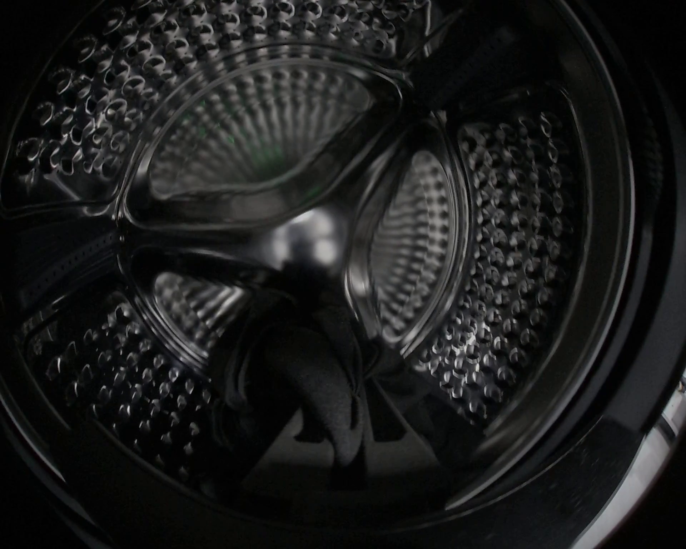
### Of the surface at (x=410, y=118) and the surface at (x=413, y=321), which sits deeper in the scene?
The surface at (x=413, y=321).

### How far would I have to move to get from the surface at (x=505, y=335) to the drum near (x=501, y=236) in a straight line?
About 12.7 centimeters.

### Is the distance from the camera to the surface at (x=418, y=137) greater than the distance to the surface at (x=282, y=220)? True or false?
True.

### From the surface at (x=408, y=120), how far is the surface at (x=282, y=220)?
About 19.9 centimeters.

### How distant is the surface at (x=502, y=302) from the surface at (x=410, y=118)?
About 26.4 centimeters.

